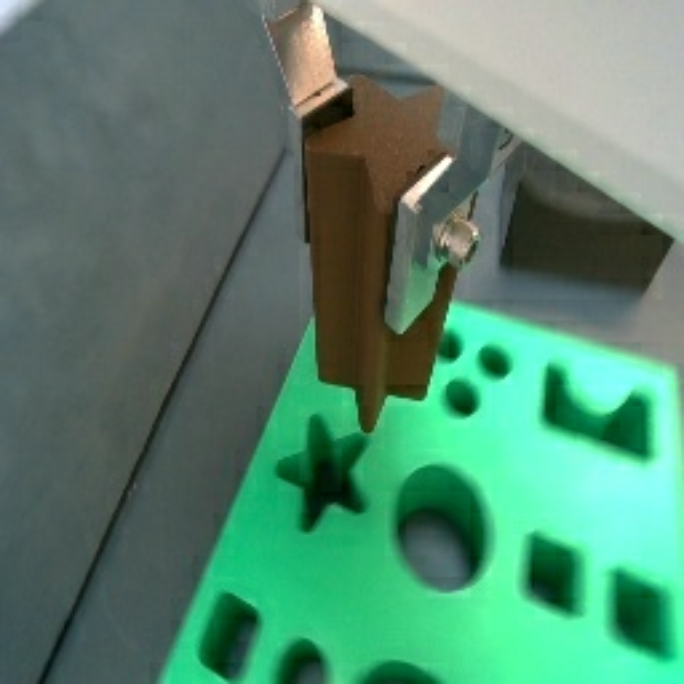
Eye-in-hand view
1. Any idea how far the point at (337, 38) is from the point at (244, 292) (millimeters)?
It's about 382 mm.
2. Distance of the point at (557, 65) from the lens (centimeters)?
About 6.8 cm from the camera.
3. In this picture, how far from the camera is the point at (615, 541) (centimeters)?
21.1 cm.
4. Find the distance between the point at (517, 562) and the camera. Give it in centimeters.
The point at (517, 562) sits about 21.0 cm away.
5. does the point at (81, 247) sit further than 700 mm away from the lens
No.
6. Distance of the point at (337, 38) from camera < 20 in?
No.
